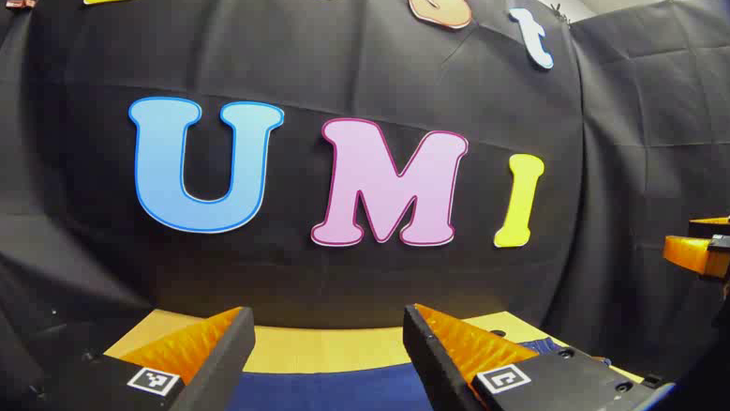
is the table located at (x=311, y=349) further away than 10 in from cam Yep
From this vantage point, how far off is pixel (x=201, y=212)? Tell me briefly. Roughly 21.4 in.
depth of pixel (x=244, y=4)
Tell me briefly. That's 19.2 in.
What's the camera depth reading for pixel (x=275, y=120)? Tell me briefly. Depth: 21.7 in.
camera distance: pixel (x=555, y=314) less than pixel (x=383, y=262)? Nope
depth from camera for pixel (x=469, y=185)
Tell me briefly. 26.8 in, roughly.
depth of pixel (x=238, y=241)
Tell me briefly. Its depth is about 23.1 in.
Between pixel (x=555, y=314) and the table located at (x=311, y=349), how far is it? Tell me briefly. Roughly 32.7 in in a straight line.
